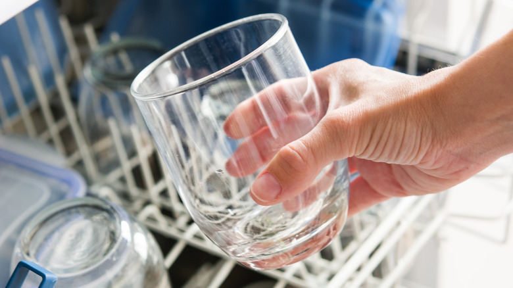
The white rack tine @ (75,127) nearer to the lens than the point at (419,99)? no
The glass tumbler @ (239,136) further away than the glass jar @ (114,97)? no
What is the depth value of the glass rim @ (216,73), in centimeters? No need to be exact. The camera is 35 centimeters from the glass rim @ (216,73).
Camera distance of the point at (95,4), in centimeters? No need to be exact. It's about 82 centimeters away.
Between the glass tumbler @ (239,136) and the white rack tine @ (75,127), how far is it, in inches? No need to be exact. Close to 12 inches.
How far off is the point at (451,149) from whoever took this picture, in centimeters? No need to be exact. That's 41 centimeters.
